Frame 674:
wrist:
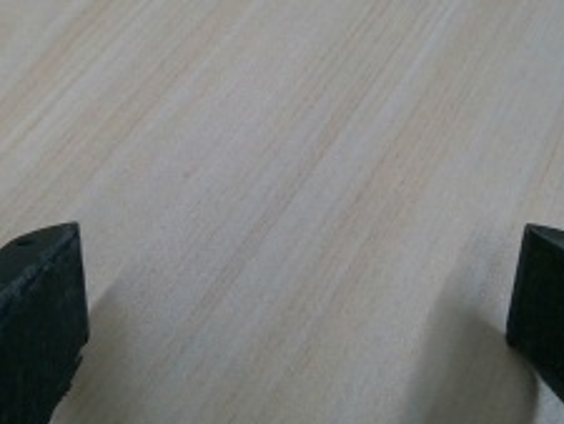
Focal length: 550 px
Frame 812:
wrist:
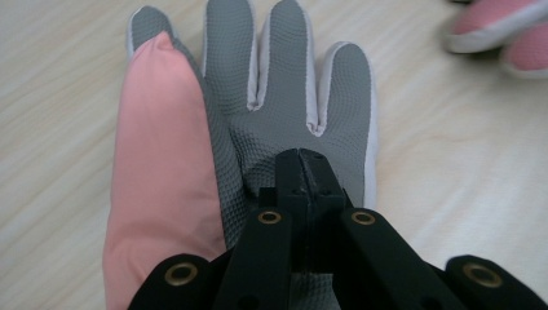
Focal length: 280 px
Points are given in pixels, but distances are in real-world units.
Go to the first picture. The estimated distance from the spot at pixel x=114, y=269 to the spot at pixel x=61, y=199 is 21 mm.
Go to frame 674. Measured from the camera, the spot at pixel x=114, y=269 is 108 mm away.
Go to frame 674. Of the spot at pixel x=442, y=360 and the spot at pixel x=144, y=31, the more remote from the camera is the spot at pixel x=144, y=31.
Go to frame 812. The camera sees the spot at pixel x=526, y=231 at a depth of 125 mm.
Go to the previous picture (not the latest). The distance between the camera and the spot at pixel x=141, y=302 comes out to 105 mm.
